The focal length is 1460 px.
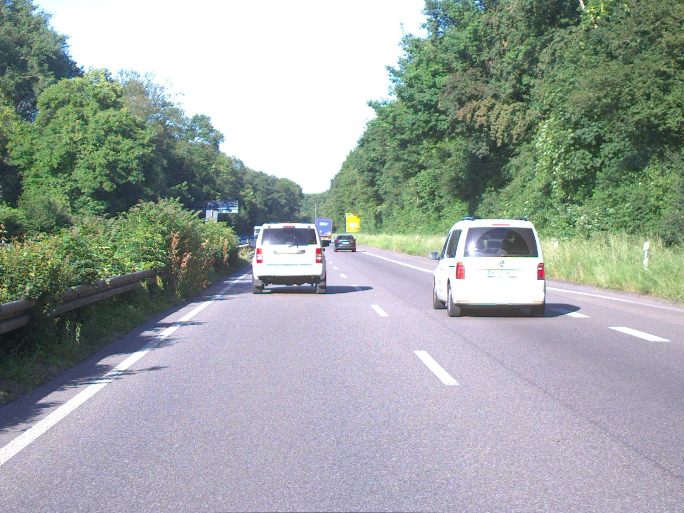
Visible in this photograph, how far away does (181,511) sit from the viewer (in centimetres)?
796

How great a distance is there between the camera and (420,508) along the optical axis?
8.17 m

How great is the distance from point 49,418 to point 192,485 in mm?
3462

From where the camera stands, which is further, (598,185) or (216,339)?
(598,185)

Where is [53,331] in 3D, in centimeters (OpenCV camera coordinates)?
(-330, 86, 1671)

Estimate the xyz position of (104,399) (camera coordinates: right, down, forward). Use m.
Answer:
(-2.14, 1.29, 13.23)

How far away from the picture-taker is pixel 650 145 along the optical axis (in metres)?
47.7

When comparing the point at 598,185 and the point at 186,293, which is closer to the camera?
the point at 186,293

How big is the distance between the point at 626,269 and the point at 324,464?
29.5 m

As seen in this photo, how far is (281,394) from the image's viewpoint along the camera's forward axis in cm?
1385

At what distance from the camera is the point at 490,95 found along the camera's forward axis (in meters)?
80.0

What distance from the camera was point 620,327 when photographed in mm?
23870

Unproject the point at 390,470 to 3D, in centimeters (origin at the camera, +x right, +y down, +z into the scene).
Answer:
(31, 138, 951)

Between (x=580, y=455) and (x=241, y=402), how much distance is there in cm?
388

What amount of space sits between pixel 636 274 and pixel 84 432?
2764cm

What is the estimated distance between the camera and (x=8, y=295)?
14376 millimetres

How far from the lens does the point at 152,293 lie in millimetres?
26459

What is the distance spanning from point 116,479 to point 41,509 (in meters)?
1.02

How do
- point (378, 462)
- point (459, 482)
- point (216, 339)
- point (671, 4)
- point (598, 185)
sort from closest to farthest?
point (459, 482), point (378, 462), point (216, 339), point (671, 4), point (598, 185)

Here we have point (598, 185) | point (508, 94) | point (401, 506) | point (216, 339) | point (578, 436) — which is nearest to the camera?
point (401, 506)

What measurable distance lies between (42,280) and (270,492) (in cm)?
850

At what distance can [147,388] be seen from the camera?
1428 cm

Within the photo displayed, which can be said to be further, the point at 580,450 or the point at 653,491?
the point at 580,450
